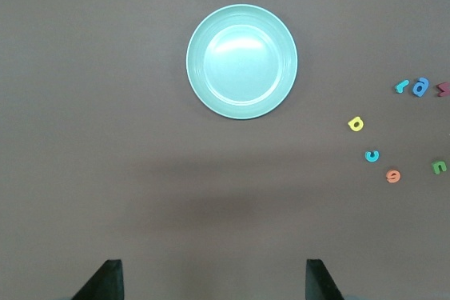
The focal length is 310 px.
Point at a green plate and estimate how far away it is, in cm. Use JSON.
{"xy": [242, 61], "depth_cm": 56.6}
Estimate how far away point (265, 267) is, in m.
0.661
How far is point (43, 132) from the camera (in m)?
0.592
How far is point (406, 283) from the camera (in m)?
0.677
